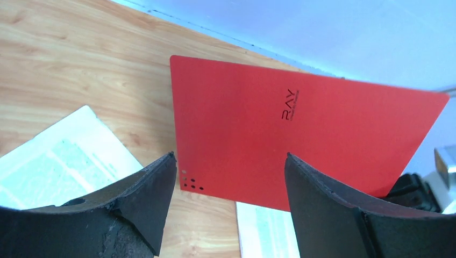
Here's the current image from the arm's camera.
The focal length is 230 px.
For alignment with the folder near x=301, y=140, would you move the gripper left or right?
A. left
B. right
B. right
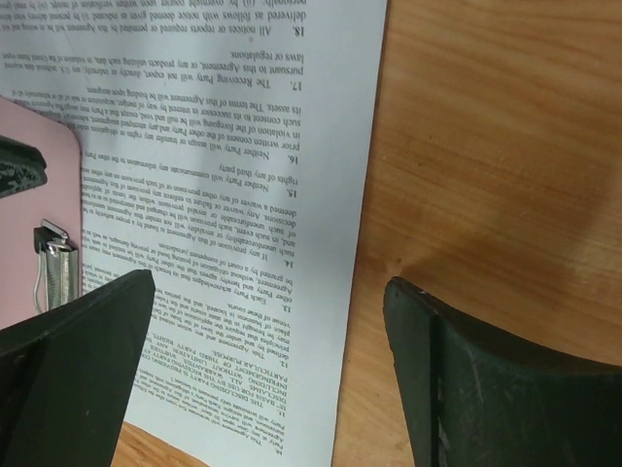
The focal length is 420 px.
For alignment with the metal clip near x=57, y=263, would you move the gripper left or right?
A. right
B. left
B. left
